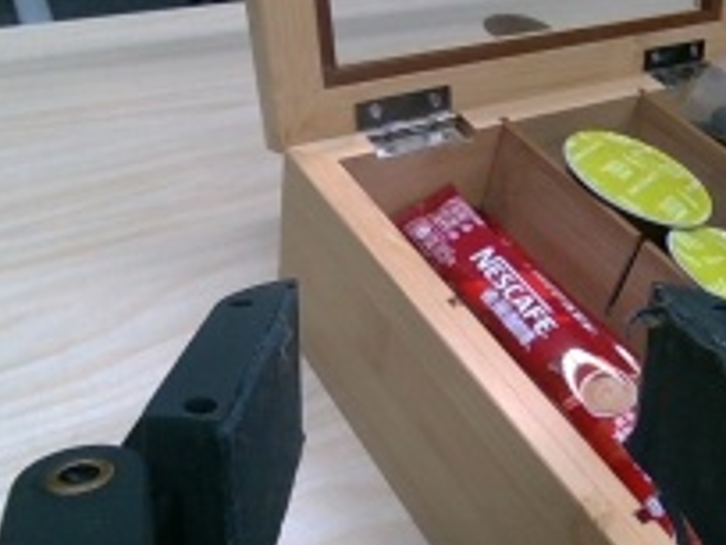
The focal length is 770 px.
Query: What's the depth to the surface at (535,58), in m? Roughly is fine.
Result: That's 0.28 m.
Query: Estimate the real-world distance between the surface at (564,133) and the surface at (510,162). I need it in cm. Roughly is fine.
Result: Around 3 cm.
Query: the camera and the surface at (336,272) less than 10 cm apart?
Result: No.
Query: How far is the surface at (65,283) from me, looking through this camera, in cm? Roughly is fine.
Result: About 29 cm.
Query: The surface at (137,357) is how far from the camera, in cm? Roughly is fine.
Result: About 27 cm.
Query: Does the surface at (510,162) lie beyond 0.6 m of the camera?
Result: No.
